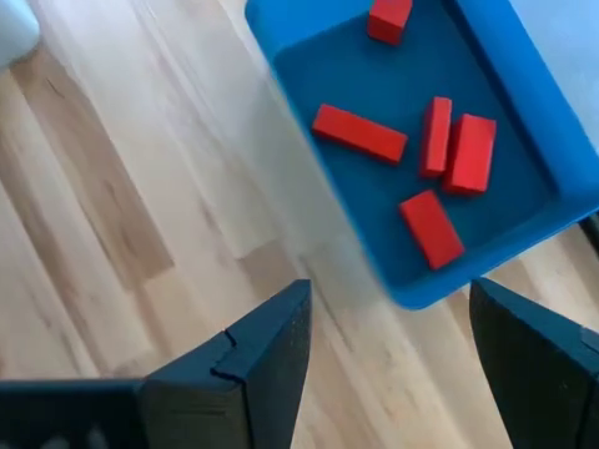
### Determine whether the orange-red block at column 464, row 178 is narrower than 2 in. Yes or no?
yes

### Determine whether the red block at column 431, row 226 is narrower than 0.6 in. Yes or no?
no

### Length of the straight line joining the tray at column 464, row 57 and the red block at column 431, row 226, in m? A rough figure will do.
0.16

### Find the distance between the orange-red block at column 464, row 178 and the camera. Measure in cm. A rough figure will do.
33

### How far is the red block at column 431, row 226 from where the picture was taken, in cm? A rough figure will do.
33

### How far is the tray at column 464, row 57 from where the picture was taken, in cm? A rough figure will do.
37

